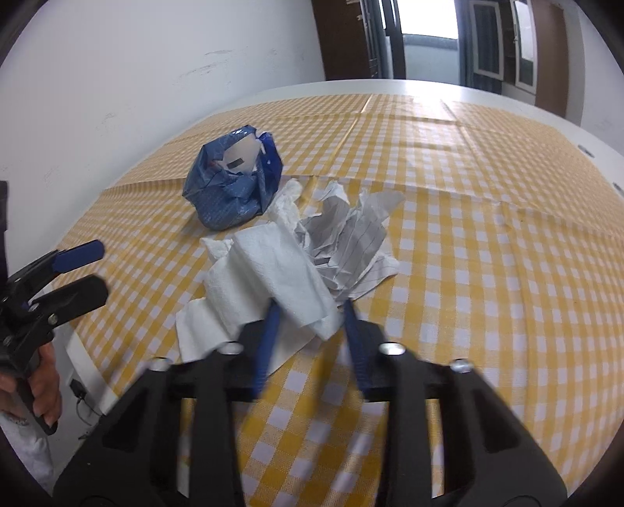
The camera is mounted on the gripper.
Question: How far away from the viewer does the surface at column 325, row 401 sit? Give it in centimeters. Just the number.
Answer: 10.4

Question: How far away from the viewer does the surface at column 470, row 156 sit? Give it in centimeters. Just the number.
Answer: 25.0

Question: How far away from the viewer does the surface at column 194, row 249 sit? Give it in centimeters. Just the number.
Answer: 20.6

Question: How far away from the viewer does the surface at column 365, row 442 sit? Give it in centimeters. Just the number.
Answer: 8.5

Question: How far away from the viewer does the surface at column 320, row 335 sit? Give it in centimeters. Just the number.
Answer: 11.8

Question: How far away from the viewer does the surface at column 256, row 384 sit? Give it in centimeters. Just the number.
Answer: 6.5

